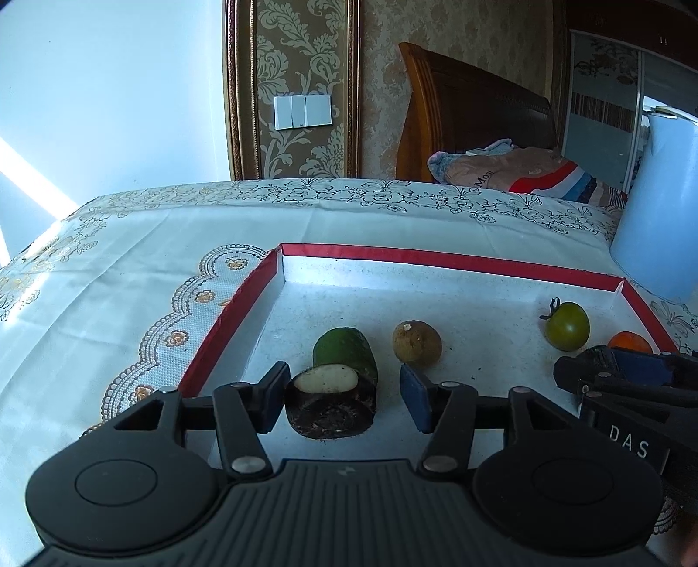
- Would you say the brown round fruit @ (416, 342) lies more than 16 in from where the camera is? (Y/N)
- N
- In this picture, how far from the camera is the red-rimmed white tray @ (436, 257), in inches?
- 9.5 in
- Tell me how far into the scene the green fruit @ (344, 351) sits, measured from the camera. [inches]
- 6.2 in
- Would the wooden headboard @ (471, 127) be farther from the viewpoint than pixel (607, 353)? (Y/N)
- Y
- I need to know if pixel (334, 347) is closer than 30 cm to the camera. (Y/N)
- Y
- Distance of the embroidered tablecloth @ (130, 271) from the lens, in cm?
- 27.8 cm
